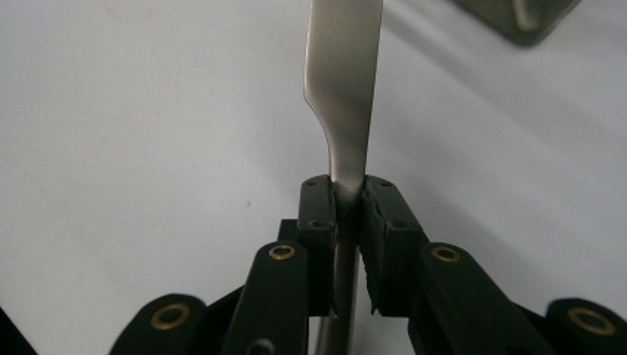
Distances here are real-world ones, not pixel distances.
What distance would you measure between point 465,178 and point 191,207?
0.427ft

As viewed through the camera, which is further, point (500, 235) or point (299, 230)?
point (500, 235)

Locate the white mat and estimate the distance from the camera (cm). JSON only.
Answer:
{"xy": [147, 111], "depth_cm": 17.3}

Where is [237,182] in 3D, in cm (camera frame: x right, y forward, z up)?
(-3.7, 15.8, -0.3)

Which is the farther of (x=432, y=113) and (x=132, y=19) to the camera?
(x=132, y=19)

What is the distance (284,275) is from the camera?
0.202 feet

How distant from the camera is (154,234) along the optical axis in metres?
0.159

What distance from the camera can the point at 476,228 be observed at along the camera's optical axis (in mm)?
140

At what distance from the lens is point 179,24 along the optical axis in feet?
0.594

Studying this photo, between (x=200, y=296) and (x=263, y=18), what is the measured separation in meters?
0.147

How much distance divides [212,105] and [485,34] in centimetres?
14.2

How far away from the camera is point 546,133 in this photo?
0.471ft

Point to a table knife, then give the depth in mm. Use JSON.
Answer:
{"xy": [343, 82], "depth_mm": 83}

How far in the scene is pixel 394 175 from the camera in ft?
0.488

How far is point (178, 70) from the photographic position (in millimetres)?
175

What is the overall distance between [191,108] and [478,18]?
15.2 cm

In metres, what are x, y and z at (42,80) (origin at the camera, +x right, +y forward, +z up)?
(-0.158, 0.186, 0.056)

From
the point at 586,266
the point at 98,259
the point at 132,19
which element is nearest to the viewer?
the point at 586,266

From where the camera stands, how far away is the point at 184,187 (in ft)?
0.530
